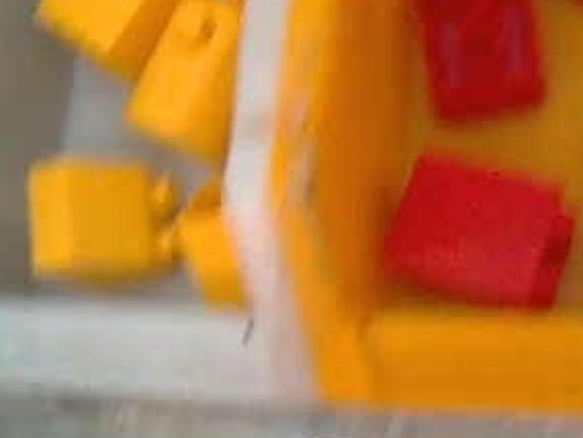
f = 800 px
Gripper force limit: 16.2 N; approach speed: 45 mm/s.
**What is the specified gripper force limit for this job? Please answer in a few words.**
16.2 N

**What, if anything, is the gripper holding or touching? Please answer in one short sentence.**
No gripper is visible in the photo, and nothing is seen being held.

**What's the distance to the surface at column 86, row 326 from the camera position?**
Around 216 millimeters

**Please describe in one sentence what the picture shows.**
The blurry close-up shows yellow toy blocks in a white container beside red toy blocks in a yellow-orange container.

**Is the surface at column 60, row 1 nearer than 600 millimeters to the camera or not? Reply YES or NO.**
YES

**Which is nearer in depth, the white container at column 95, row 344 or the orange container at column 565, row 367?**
The orange container

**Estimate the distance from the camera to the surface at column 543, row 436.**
Around 208 millimeters

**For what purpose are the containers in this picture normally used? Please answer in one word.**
Storage

